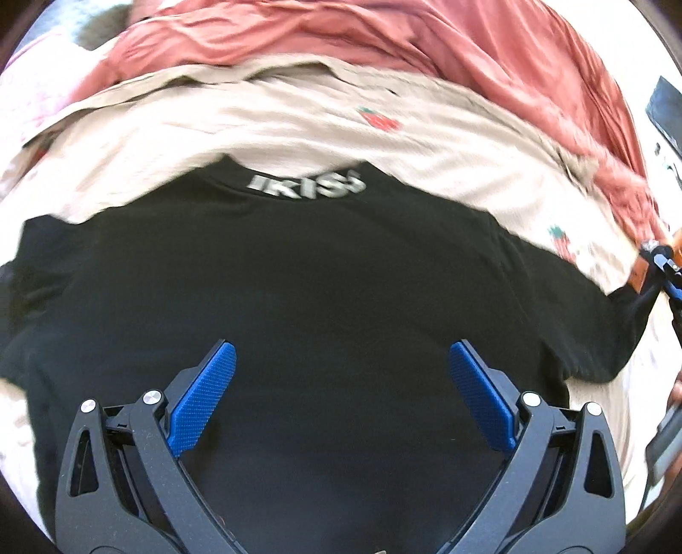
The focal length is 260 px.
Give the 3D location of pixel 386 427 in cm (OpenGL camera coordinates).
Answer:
(2.5, -8.4, -12.2)

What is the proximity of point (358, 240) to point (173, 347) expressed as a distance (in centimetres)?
13.8

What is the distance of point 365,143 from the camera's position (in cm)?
25.5

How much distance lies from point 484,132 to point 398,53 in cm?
23.5

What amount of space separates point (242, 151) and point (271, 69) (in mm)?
226

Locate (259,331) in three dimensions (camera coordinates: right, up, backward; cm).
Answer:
(-4.5, -3.3, -13.8)

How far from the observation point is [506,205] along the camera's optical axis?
254 mm

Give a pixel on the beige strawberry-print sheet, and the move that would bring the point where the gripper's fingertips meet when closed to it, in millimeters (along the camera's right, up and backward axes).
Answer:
[299, 124], offset (-45, 196, -121)

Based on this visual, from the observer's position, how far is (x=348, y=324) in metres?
0.150

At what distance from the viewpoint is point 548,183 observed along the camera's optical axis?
12.64 inches

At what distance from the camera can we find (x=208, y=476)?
0.291ft

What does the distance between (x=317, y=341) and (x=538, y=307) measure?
188 mm

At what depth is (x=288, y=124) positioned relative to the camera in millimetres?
249

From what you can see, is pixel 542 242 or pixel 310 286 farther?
pixel 542 242

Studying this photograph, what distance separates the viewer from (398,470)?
0.109m

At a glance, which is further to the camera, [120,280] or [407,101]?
[407,101]

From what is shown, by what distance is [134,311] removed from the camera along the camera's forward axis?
4.91 inches

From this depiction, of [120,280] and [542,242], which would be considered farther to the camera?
[542,242]
